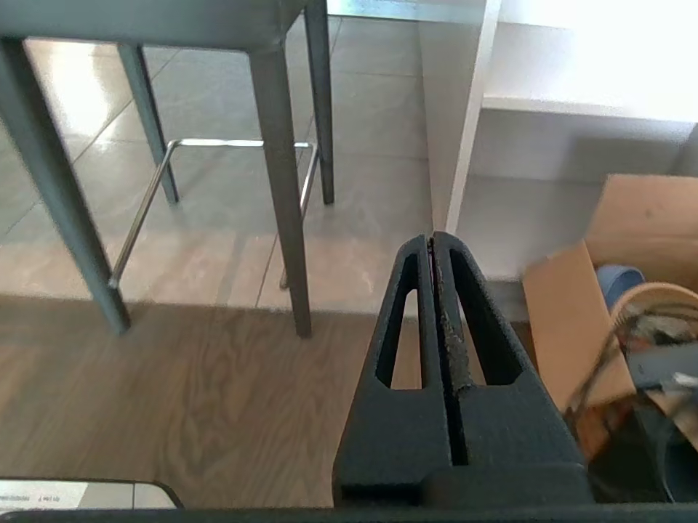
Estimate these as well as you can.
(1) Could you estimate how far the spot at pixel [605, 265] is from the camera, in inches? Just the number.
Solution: 30.1
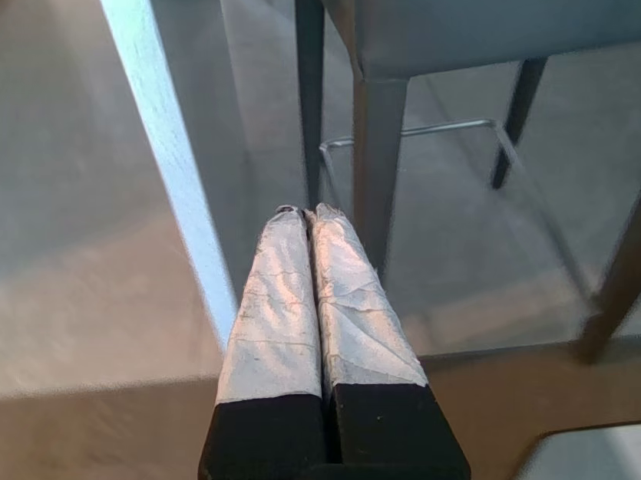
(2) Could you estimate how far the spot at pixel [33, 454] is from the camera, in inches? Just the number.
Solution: 28.1
